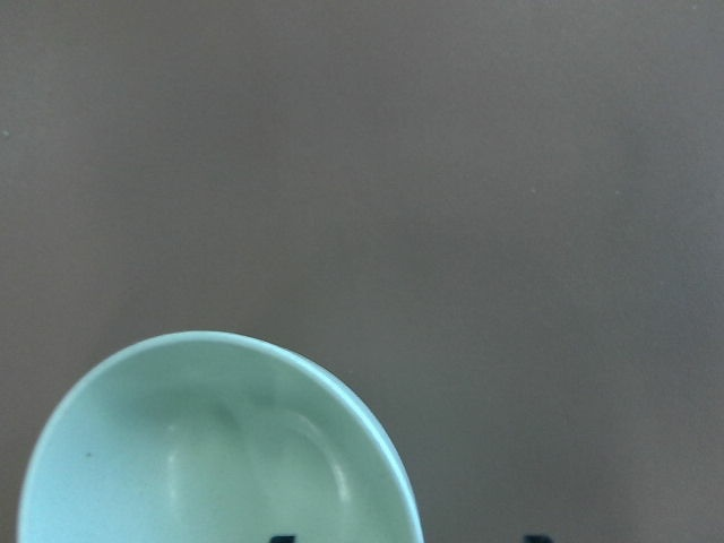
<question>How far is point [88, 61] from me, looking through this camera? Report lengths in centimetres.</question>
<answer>23.7</answer>
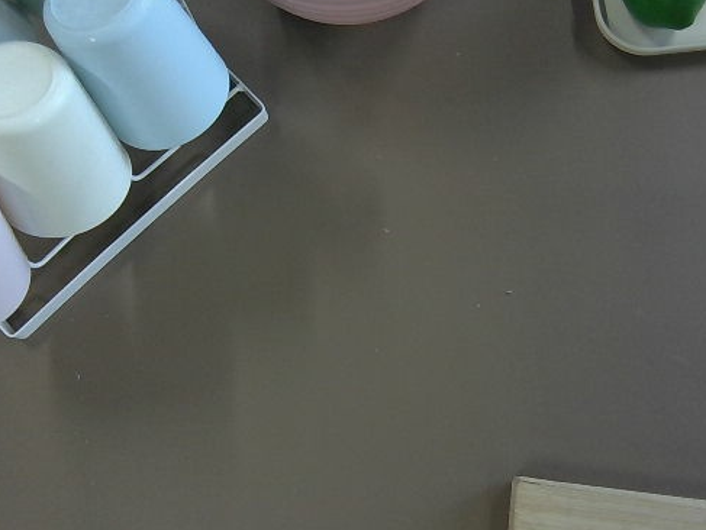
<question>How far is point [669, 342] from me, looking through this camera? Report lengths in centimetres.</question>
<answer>42.5</answer>
